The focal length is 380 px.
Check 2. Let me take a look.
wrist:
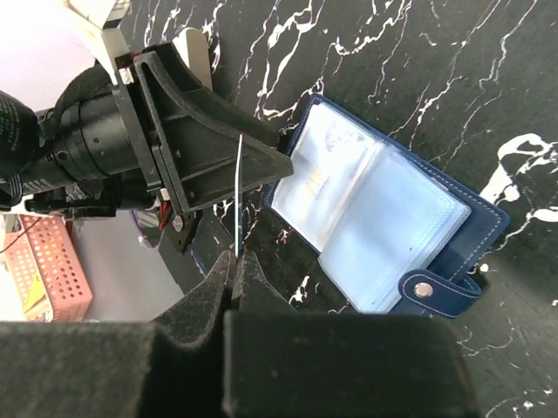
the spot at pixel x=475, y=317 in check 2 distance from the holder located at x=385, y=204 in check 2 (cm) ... 8.3
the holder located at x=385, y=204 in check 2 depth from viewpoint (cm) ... 24.1
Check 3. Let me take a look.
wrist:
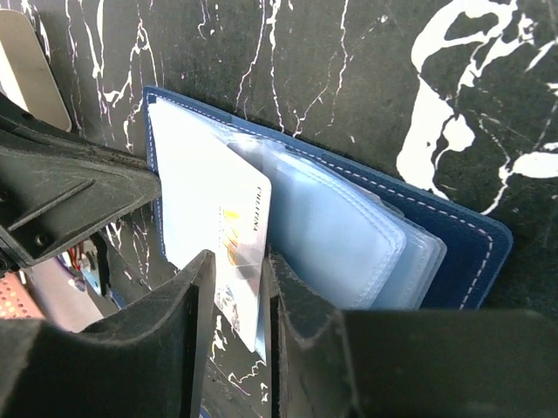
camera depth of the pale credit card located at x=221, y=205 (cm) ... 15.3
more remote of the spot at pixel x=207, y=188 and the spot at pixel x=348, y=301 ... spot at pixel x=207, y=188
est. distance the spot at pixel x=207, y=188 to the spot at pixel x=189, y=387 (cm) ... 8.0
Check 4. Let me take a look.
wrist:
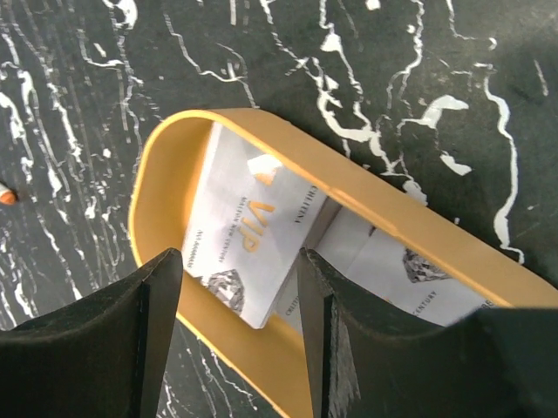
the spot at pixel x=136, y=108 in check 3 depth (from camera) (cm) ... 20.8
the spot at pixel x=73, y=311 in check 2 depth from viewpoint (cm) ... 70.6
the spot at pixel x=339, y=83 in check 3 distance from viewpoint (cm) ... 11.6
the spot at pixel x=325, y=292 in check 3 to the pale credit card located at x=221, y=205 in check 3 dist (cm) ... 5.5
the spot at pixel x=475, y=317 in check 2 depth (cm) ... 22.1
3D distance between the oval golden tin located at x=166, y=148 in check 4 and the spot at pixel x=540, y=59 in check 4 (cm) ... 14.0
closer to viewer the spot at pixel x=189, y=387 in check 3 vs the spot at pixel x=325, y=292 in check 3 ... spot at pixel x=189, y=387 in check 3
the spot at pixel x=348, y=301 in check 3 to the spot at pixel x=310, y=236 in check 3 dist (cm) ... 2.4
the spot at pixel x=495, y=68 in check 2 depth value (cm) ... 20.9
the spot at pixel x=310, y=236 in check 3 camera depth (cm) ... 12.8
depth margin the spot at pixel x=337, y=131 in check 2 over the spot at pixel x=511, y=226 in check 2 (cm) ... 6.3
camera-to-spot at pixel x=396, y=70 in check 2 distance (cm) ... 25.0
